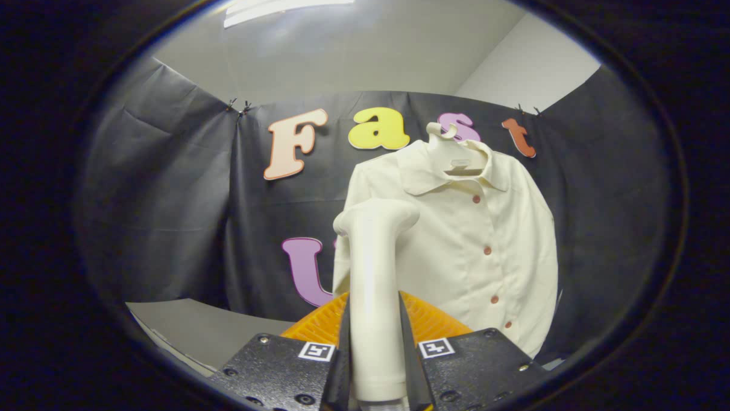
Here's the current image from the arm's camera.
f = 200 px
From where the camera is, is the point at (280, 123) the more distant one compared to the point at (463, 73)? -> nope
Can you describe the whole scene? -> A gripper at the bottom of the view holds a pale, smooth object with a wide top. Behind it is a cream button-up shirt, and colorful letters are displayed on a black backdrop. A light is visible on the ceiling above.
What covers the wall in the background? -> Black fabric or sheeting hangs across the background.
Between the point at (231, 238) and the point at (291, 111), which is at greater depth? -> the point at (291, 111)
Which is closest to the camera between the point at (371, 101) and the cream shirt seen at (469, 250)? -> the cream shirt seen at (469, 250)
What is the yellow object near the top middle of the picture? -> It is a cut-out of the lowercase letter a.
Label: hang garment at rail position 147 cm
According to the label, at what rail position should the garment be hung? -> 147 cm
